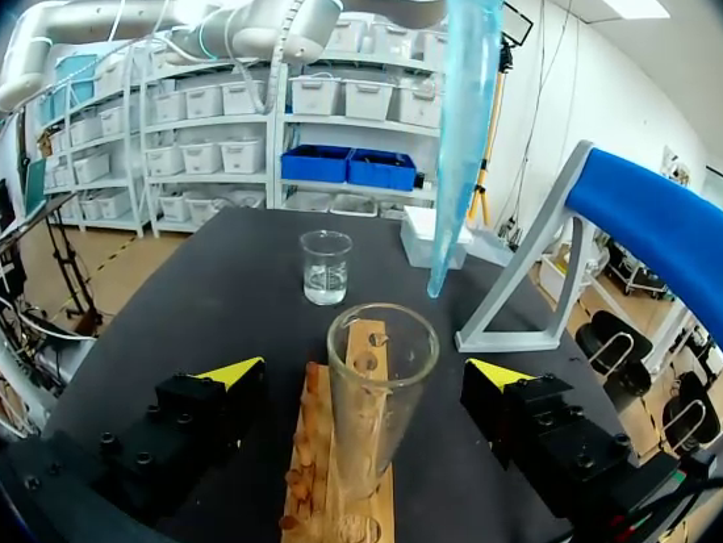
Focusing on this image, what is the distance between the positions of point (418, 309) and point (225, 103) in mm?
1863

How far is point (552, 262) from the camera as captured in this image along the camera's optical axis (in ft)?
5.935

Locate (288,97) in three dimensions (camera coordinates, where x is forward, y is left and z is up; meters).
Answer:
(1.532, 0.490, 1.143)

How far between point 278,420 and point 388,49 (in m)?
1.808

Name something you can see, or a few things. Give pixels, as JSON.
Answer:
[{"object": "clear glass test tube", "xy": [381, 393]}]

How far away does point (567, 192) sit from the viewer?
20.3 cm

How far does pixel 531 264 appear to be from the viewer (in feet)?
0.822

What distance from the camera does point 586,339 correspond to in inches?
33.23

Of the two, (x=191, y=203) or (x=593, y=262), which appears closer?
(x=191, y=203)

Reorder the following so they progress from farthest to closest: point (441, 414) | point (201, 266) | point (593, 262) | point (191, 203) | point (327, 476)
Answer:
point (593, 262) > point (191, 203) > point (201, 266) > point (441, 414) > point (327, 476)

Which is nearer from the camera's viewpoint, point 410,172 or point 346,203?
point 410,172

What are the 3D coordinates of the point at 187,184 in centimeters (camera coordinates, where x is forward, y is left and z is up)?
(198.0, 151.6, 74.1)

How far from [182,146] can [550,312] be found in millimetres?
2217

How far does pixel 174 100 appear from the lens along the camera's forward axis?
137.8 centimetres

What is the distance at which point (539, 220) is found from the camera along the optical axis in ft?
0.762

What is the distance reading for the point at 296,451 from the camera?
0.183m

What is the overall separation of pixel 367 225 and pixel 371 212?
140.5 cm

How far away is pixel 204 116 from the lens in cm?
149.3
